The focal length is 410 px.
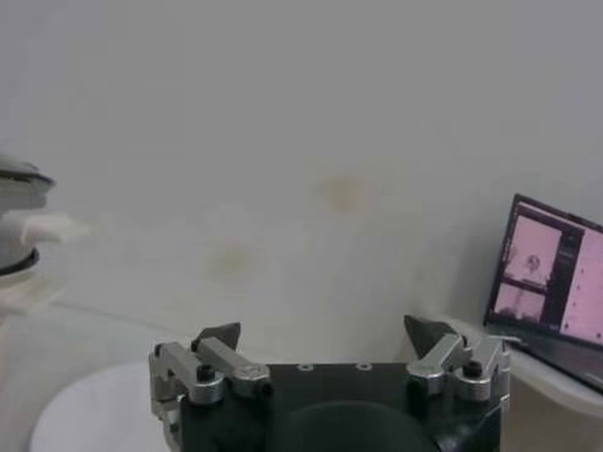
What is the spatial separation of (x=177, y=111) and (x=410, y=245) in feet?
1.555

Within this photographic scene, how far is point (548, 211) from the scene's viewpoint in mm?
757

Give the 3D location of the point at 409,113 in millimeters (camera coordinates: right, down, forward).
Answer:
(197, -205, 741)

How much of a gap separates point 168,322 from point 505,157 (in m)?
0.699

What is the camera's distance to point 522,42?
77.9 cm

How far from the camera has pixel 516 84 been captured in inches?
30.85

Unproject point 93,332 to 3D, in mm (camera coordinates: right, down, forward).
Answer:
(-302, 155, 592)

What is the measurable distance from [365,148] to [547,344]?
46.2 cm

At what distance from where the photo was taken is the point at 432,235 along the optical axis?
774 millimetres

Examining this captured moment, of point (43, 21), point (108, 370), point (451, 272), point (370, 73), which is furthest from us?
point (451, 272)

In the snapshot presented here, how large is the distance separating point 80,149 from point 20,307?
1.290 feet

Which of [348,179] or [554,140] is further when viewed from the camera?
[554,140]

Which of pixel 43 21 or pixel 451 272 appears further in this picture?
pixel 451 272

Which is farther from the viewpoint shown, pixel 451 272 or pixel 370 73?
pixel 451 272

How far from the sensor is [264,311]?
0.718m

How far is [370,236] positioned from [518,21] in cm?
50.5

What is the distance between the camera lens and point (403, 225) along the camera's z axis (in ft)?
2.488

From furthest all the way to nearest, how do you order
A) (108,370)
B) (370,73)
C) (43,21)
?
(370,73), (43,21), (108,370)

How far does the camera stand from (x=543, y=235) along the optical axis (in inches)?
29.74

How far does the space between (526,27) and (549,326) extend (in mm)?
574

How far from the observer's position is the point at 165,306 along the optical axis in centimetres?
68.1

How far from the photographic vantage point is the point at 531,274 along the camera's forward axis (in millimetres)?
747

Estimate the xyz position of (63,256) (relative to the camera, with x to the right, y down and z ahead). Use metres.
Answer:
(-0.375, 0.047, 0.642)
